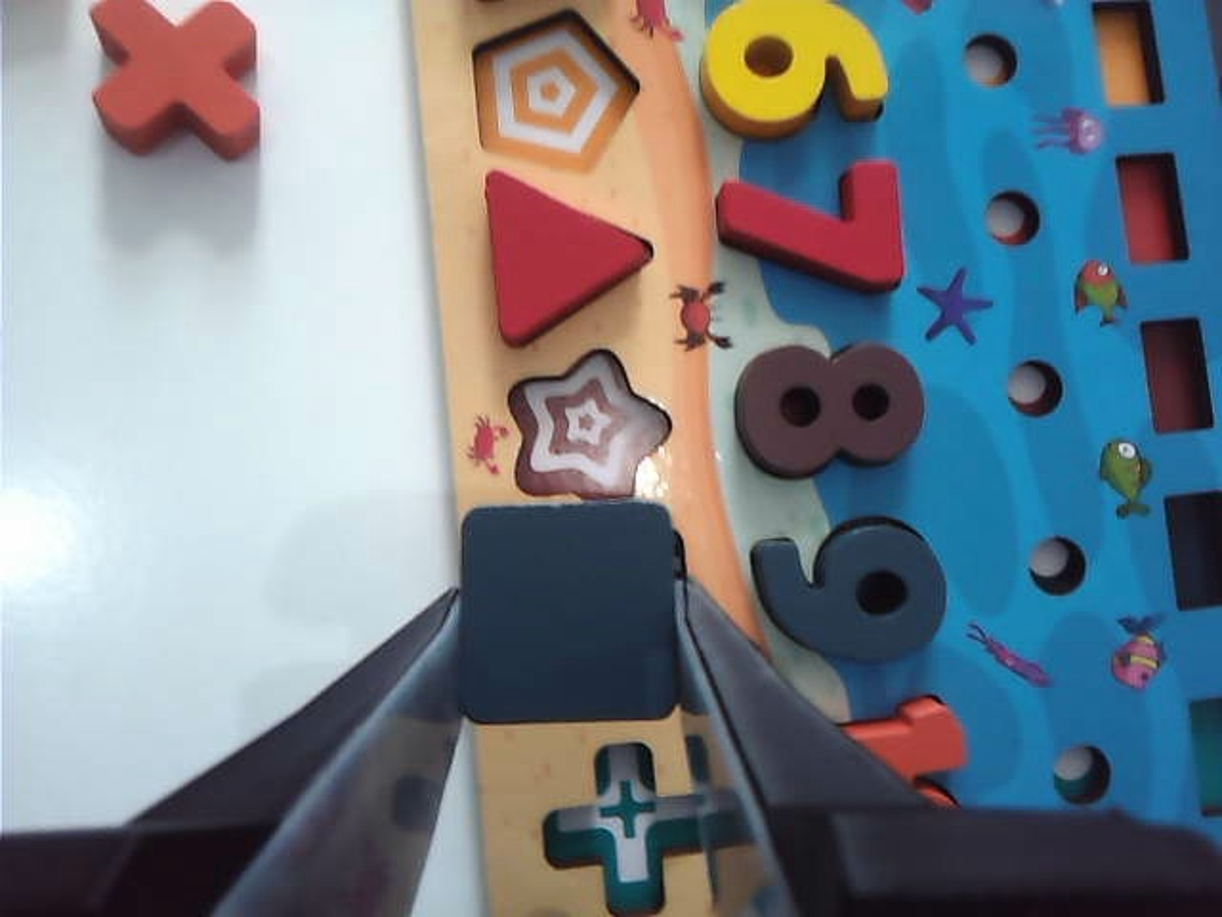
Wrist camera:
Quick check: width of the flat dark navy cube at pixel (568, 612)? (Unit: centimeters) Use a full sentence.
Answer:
A grasp on the flat dark navy cube at pixel (568, 612) requires a jaw opening of about 2.8 cm.
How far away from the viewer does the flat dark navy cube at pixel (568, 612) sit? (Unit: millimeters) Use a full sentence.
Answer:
The estimated depth of the flat dark navy cube at pixel (568, 612) from the camera is 112 mm.
